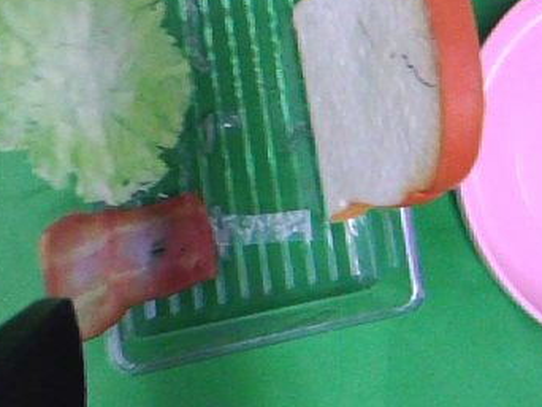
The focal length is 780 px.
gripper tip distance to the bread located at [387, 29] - 189 millimetres
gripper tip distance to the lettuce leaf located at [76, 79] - 223 millimetres
